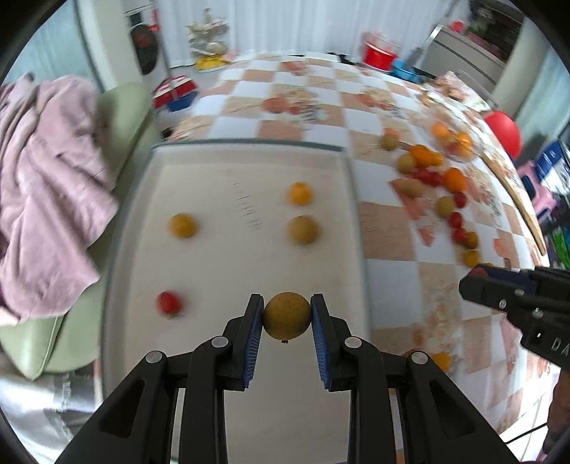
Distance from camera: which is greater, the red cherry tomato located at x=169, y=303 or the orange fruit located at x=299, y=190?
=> orange fruit
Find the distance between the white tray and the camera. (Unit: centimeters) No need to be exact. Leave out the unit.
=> 22
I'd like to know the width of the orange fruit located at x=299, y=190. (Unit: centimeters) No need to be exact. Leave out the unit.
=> 2
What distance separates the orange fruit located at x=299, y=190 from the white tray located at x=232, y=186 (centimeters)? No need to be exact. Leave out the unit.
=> 7
